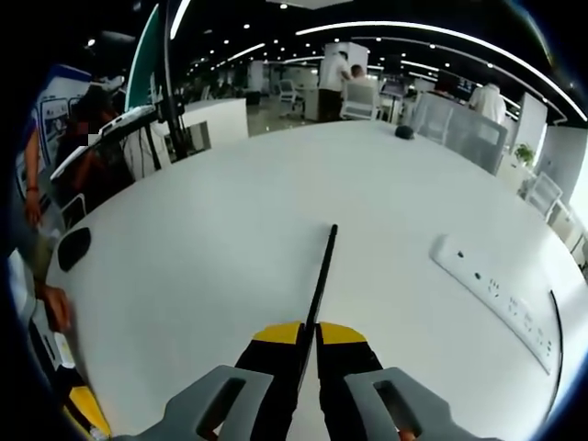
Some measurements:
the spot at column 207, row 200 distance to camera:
23.8 centimeters
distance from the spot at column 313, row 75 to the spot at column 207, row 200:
527.6 centimeters
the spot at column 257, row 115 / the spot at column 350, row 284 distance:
460.4 centimeters
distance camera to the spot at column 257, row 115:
379.9 centimeters
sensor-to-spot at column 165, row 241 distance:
18.3 centimeters
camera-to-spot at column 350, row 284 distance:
15.4 centimeters
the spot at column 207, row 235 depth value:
19.2 centimeters
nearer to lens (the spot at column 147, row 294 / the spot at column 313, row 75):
The spot at column 147, row 294
